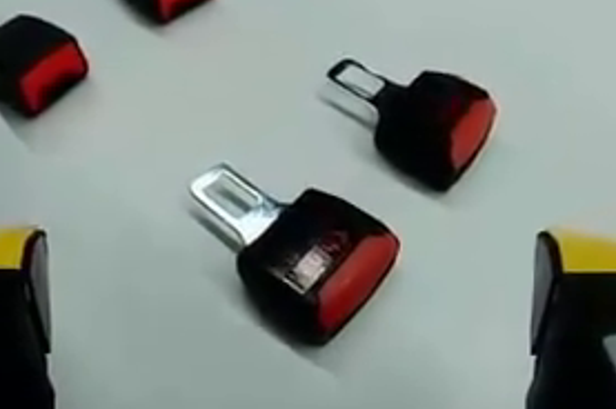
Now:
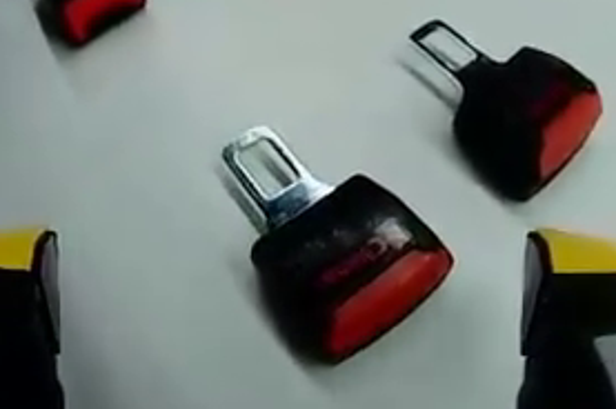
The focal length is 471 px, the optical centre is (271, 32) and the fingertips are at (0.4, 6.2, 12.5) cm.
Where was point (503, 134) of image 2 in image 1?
[421, 141]
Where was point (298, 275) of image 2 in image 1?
[278, 274]
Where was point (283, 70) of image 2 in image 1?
[223, 115]
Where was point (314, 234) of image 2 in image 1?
[286, 240]
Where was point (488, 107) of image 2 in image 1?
[401, 123]
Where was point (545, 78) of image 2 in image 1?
[446, 93]
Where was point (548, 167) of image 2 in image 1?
[459, 162]
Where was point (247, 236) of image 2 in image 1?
[223, 252]
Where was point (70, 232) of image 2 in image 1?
[58, 243]
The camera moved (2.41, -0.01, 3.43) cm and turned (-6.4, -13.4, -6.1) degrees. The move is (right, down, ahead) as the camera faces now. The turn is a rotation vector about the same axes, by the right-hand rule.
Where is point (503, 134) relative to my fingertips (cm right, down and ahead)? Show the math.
Match in image 1: (421, 141)
Lens distortion: too large to triangulate
Estimated depth ≈ 15.2 cm
Right of the camera ≈ 8.4 cm
Down from the camera ≈ 3.7 cm
From the fingertips = (right, down, depth) − fingertips = (8.4, 3.7, 15.2) − (0.4, 6.2, 12.5) = (8.0, -2.5, 2.7) cm
Would the fingertips close on that exact spot? no
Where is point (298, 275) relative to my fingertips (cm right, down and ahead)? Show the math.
Match in image 1: (278, 274)
Lens distortion: large, but it mostly cancels out here
With the camera's turn undone = (278, 274) rotated by (6.4, 13.4, 6.1) degrees = (365, 221)
Shift in x = 365 − 298 = 67 px
Pixels from centre = 365 − 271 = 94 px
Depth = (focal length × move right − pixels from centre × move ahead) ÷ shift = (471 × 2.41 − 94 × 3.43) ÷ 67 = (1135.11 − 322.42) ÷ 67 = 812.69 ÷ 67 = 12.1 cm
Right of the camera ≈ 0.8 cm
Down from the camera ≈ 6.9 cm
From the fingertips = (right, down, depth) − fingertips = (0.8, 6.9, 12.1) − (0.4, 6.2, 12.5) = (0.4, 0.7, -0.4) cm
Would the fingertips close on that exact spot? yes
